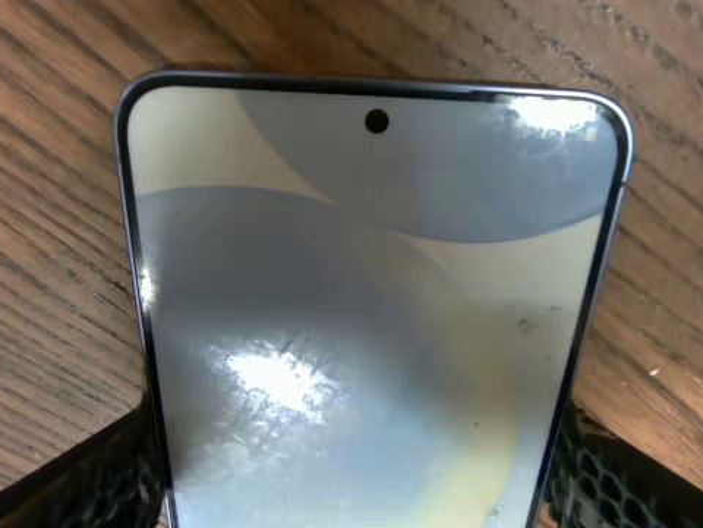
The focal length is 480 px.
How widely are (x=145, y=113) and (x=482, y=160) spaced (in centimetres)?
5.0

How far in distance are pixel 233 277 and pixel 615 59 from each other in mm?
71

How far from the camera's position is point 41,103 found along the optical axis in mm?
77

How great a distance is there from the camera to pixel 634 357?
9.4 cm

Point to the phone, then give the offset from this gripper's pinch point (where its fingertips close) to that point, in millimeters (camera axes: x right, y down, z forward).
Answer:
(363, 264), offset (0, -34, -19)

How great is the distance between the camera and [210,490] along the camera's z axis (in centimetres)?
9.4

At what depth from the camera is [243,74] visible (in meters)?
0.07

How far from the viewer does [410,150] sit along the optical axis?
0.07 metres

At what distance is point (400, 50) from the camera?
0.242 ft

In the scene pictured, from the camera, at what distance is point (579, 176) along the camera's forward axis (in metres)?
0.07

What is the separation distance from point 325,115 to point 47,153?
4.8 centimetres

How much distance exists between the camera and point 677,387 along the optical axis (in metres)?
0.10

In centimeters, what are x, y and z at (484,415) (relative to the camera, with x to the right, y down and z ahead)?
(2.5, 2.8, 8.7)

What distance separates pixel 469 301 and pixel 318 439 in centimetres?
3.8

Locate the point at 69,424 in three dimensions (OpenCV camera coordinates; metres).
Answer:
(-0.058, 0.033, 0.099)
